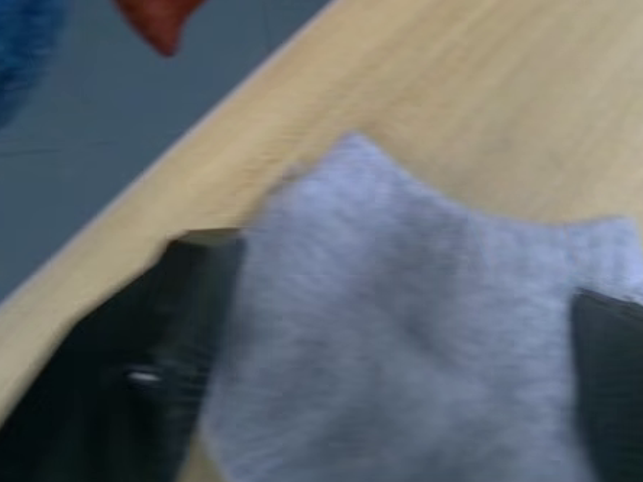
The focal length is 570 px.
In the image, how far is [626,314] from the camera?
8.7 centimetres

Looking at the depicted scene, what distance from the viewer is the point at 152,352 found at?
0.066m

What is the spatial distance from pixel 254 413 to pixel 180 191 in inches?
2.32

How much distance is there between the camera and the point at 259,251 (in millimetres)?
116

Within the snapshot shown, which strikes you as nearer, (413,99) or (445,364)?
(445,364)

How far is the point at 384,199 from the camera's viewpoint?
0.394 ft

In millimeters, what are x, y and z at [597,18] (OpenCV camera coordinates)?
(74, -60, 147)

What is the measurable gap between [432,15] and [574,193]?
62 mm

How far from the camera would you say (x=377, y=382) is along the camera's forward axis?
100 millimetres

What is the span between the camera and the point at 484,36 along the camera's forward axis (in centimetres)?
14.8

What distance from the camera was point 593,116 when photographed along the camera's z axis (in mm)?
136

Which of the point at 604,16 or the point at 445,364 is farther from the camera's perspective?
the point at 604,16

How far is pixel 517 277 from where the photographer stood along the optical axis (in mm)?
109

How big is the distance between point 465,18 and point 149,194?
94 millimetres

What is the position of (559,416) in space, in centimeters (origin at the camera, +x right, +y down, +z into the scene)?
(4.1, 3.0, 9.3)

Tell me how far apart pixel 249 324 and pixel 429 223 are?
0.041m

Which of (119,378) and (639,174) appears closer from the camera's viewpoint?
(119,378)

